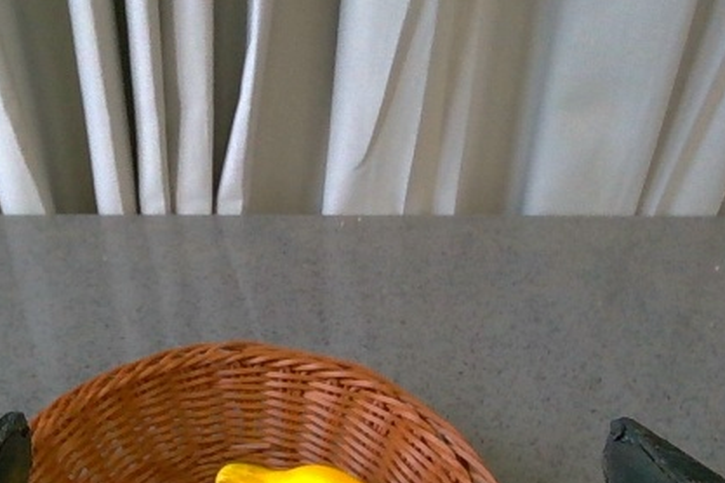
For the fingertips to be even with the wicker basket at x=296, y=388, the arm must advance 21.7 centimeters.
